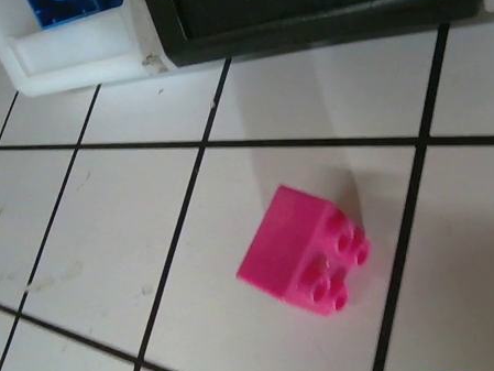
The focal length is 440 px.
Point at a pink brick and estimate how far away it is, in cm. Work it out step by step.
Location: (306, 247)
Endpoints: (285, 301), (332, 203)
Apparent size = √((332 - 285)² + (301 - 203)²) = 109 px
True size ≈ 3.0 cm
Distance = focal length · true size / apparent size = 440 · 3.0 / 109 = 12.1 cm
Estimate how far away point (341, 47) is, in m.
0.176
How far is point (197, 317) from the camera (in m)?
0.174
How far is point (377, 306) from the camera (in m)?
0.139
